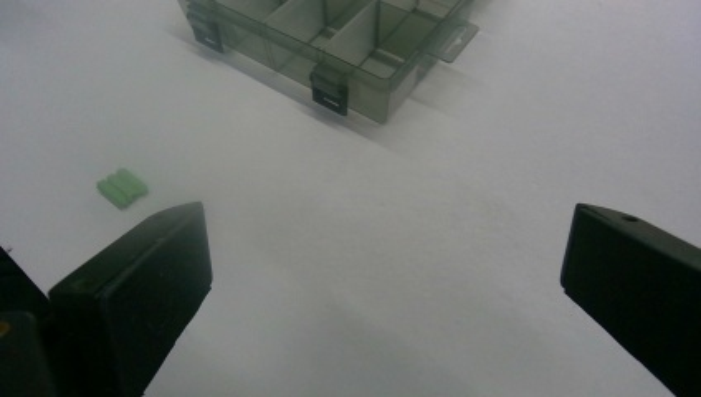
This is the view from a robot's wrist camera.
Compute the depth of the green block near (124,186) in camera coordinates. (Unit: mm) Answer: 224 millimetres
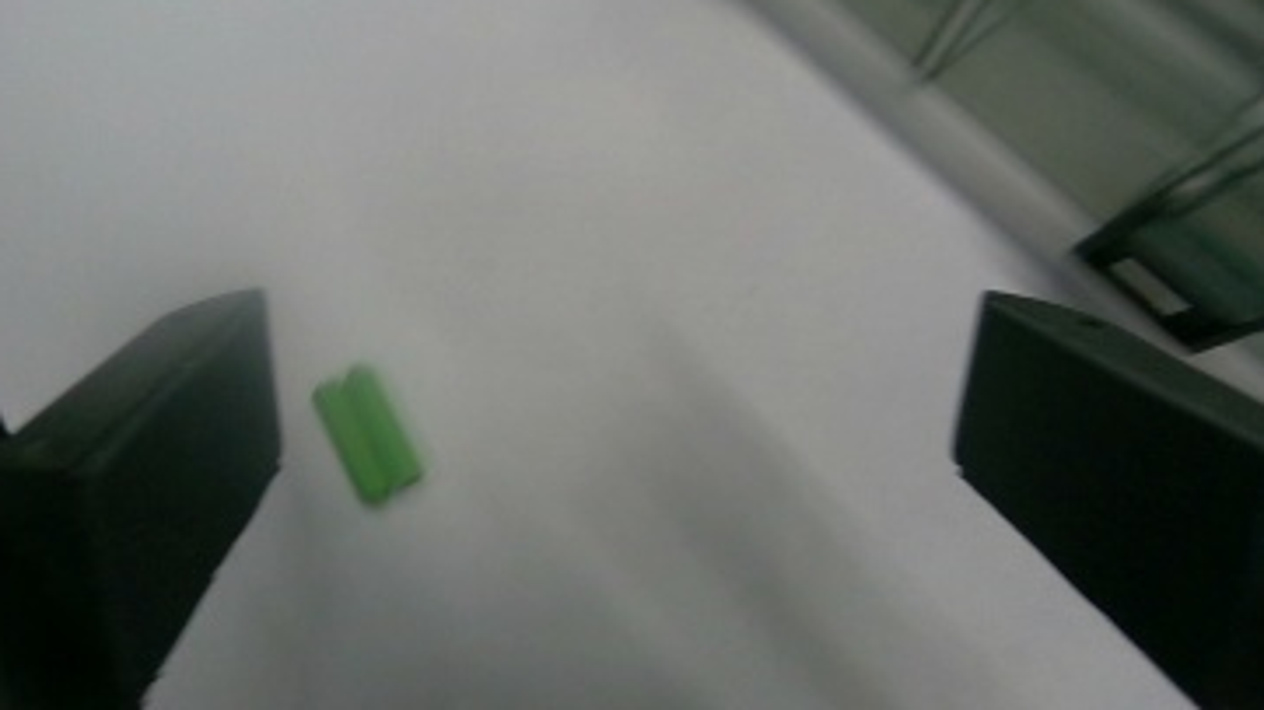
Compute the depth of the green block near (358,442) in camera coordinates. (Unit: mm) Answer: 146 millimetres
